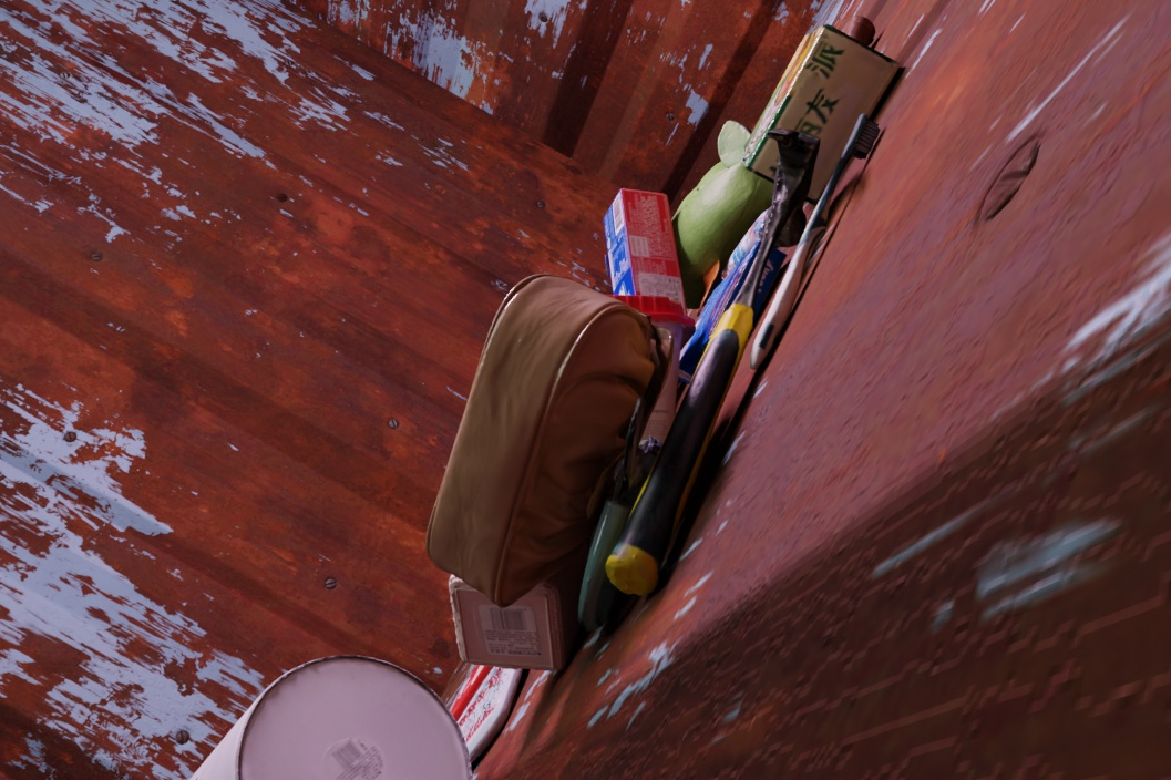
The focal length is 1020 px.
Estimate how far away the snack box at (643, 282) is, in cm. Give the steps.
Edges: (635, 189), (672, 374)
Real size across the line of sight: about 19.0 cm
Size in pixels = sqrt((672 - 635)^2 + (374 - 189)^2) = 189 px
Depth = focal length * real size / size in pixels = 1020 * 19.0 / 189 = 102.5 cm
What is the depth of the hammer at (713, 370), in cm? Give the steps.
Edges: (804, 132), (628, 594)
Real size across the line of sight: about 29.5 cm
Size in pixels = sqrt((804 - 628)^2 + (594 - 132)^2) = 494 px
Depth = focal length * real size / size in pixels = 1020 * 29.5 / 494 = 60.9 cm
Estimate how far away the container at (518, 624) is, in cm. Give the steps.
Edges: (451, 613), (576, 613)
Real size across the line of sight: about 9.1 cm
Size in pixels = 576 - 451 = 125 px
Depth = focal length * real size / size in pixels = 1020 * 9.1 / 125 = 74.3 cm
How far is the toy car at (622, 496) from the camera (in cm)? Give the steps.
Edges: (649, 437), (594, 556)
Real size across the line of sight: about 9.2 cm
Size in pixels = sqrt((649 - 594)^2 + (556 - 437)^2) = 131 px
Depth = focal length * real size / size in pixels = 1020 * 9.2 / 131 = 71.6 cm
